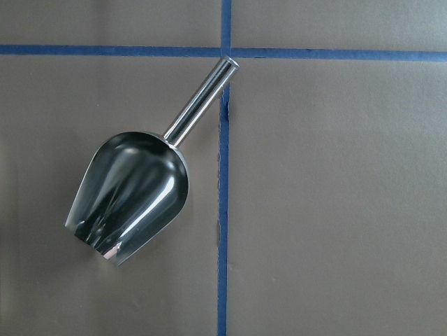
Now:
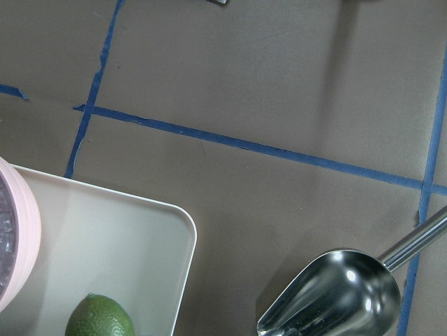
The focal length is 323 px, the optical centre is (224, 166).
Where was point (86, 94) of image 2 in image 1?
out of view
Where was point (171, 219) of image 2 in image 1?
out of view
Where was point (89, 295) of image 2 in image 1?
out of view
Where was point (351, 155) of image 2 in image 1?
[139, 35]
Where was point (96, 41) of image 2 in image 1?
out of view
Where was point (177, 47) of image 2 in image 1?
out of view
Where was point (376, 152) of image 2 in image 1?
[165, 26]
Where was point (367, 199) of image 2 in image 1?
[164, 79]
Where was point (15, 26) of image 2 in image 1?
out of view
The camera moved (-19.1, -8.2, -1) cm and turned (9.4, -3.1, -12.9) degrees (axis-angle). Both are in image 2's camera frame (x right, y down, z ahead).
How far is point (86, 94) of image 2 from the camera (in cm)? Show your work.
Match in image 1: out of view, so can't triangulate
Depth by eye ≈ 38.9 cm
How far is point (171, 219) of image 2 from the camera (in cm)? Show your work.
Match in image 1: out of view, so can't triangulate
Depth by eye ≈ 36.6 cm
